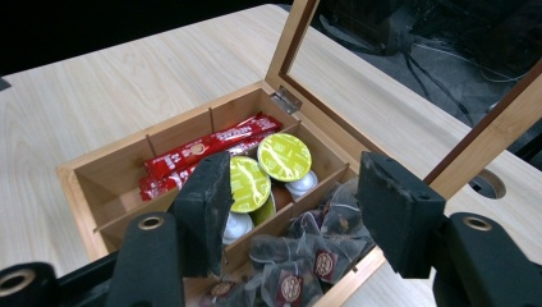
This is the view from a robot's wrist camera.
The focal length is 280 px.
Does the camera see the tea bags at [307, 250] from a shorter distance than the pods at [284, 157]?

Yes.

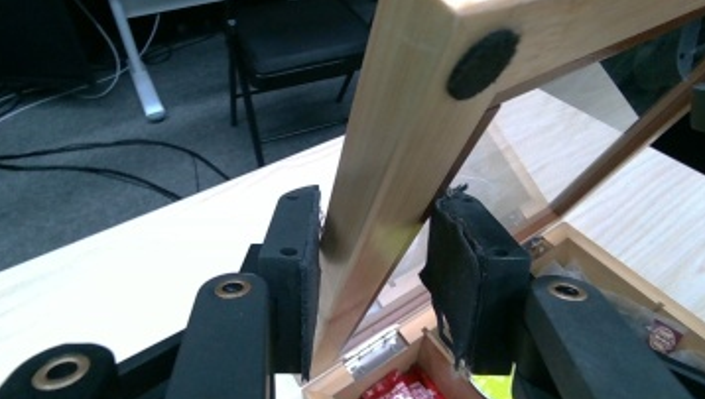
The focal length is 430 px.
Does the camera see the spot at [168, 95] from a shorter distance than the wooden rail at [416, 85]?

No.

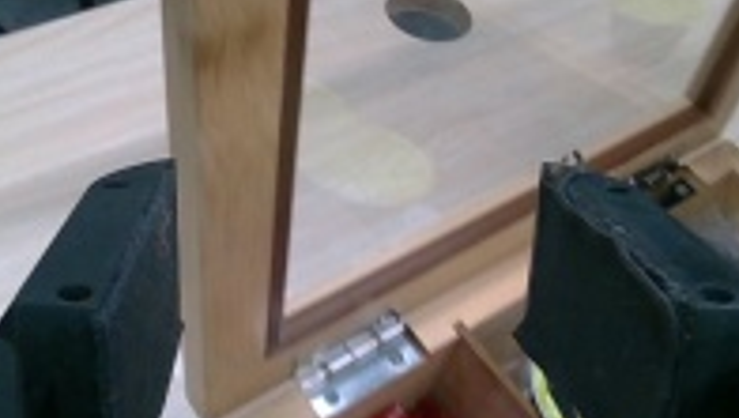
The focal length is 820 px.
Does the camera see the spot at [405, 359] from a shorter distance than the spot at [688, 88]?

Yes.

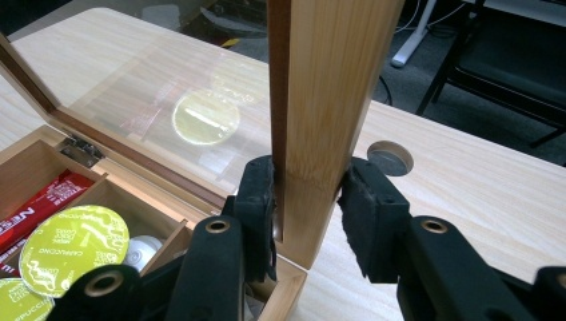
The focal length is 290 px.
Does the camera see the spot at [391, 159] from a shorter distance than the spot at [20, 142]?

No.

